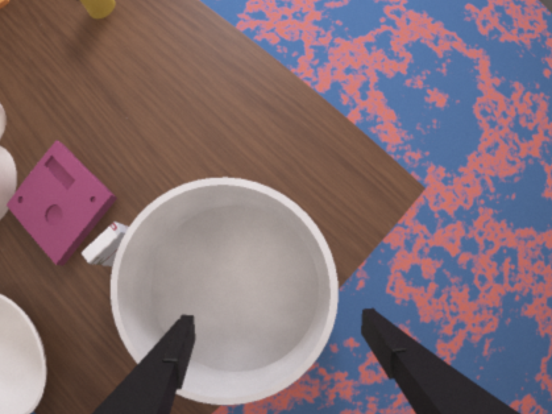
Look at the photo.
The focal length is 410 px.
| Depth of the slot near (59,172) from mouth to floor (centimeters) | 0.5 centimeters |
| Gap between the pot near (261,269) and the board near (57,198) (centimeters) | 5.5 centimeters |
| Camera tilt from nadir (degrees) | 10° |
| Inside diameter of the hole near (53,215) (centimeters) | 1.9 centimeters |
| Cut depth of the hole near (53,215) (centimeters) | 0.4 centimeters |
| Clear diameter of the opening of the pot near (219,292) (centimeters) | 13.6 centimeters |
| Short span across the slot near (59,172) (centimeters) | 1.2 centimeters |
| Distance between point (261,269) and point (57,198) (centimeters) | 18.8 centimeters |
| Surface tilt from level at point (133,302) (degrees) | 90° |
